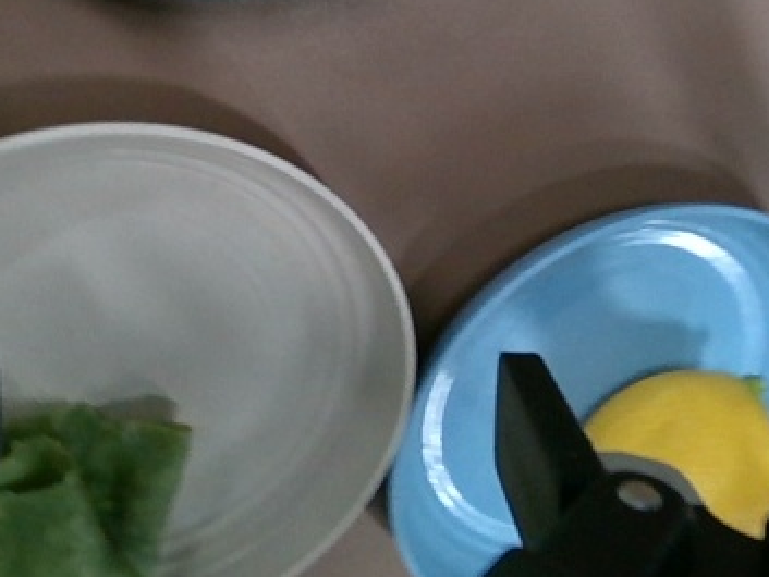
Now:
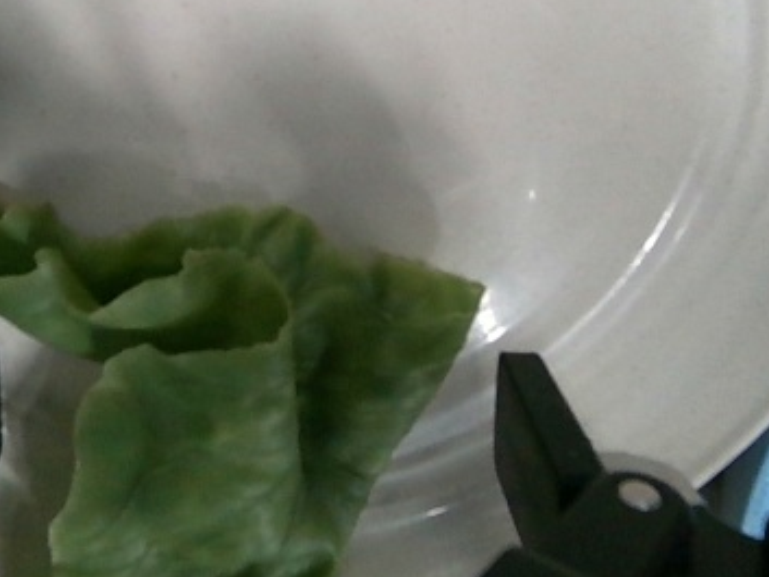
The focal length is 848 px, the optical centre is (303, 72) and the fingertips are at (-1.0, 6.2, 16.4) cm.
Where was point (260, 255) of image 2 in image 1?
[62, 435]
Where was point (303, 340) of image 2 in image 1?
[100, 473]
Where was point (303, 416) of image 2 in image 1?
[104, 513]
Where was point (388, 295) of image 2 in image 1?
[139, 442]
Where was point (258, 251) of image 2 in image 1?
[63, 432]
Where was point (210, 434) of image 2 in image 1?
[45, 534]
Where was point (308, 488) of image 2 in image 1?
[115, 552]
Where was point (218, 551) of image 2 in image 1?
out of view
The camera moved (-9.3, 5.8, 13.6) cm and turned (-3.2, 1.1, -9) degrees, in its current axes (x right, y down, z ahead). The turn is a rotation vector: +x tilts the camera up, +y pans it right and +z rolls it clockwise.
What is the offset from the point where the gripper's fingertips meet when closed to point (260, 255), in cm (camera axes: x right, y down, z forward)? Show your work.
In image 1: (62, 435)
Lens distortion: small
Corrected for the turn = (62, 435) rotated by (3.2, -1.1, 9) degrees = (0, 340)
Disparity in x = 0 − 260 = -260 px
Pixels from centre = 0 − 303 = -303 px
Depth = (focal length × move right − pixels from centre × move ahead) ÷ disparity = (848 × (-9.3) − (-303) × 13.6) ÷ (-260) = (-7886.4 − (-4120.8)) ÷ (-260) = -3765.6 ÷ (-260) = 14.5 cm
Right of the camera = (x − centre x) × depth ÷ focal length = (260 − 303) × 14.5 ÷ 848 = -0.7 cm
Down from the camera = (y − centre y) × depth ÷ focal length = (255 − 72) × 14.5 ÷ 848 = 3.1 cm
Offset = (right, down, depth) − fingertips = (-0.7, 3.1, 14.5) − (-1.0, 6.2, 16.4) = (0.3, -3.1, -1.9) cm
If I closed now, would that point be between the fingertips? no
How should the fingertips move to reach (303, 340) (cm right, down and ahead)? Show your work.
In image 1: (100, 473)
Lens distortion: small
Corrected for the turn = (100, 473) rotated by (3.2, -1.1, 9) degrees = (32, 382)
Disparity in x = 32 − 303 = -271 px
Pixels from centre = 32 − 303 = -271 px
Depth = (focal length × move right − pixels from centre × move ahead) ÷ disparity = (848 × (-9.3) − (-271) × 13.6) ÷ (-271) = (-7886.4 − (-3685.6)) ÷ (-271) = -4200.8 ÷ (-271) = 15.5 cm
Right of the camera = (x − centre x) × depth ÷ focal length = (303 − 303) × 15.5 ÷ 848 = 0.0 cm
Down from the camera = (y − centre y) × depth ÷ focal length = (340 − 72) × 15.5 ÷ 848 = 4.9 cm
Offset = (right, down, depth) − fingertips = (0.0, 4.9, 15.5) − (-1.0, 6.2, 16.4) = (1.0, -1.3, -0.9) cm
If I closed now, would that point be between the fingertips? maybe
